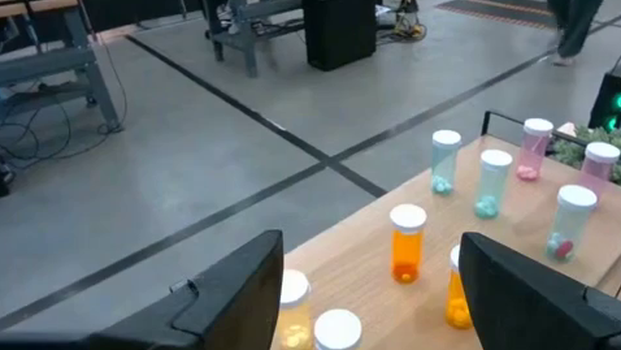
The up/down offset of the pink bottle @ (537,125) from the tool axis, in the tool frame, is 0.037 m down.
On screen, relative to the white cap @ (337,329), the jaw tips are higher.
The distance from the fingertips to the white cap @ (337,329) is 0.135 m.
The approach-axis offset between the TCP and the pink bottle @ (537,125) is 0.316 m.
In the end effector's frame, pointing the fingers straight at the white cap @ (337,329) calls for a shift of 0.013 m to the left and 0.099 m down.
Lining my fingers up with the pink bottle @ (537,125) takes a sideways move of 0.184 m to the right.
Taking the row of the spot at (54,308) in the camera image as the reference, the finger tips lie above it.
